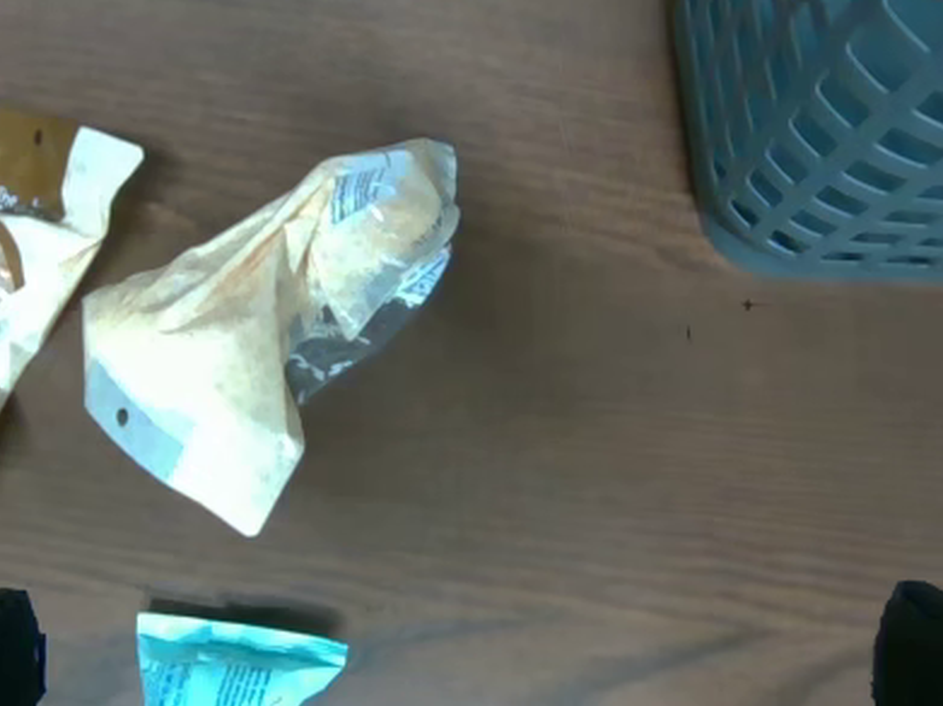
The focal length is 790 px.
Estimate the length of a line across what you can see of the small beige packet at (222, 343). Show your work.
True size ~ 17.0 cm
Edges: (137, 463), (358, 155)
Size in pixels = sqrt((358 - 137)**2 + (463 - 155)**2) = 379 px
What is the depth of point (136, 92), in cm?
41.7
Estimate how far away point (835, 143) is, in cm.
29.6
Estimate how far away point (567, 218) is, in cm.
41.6
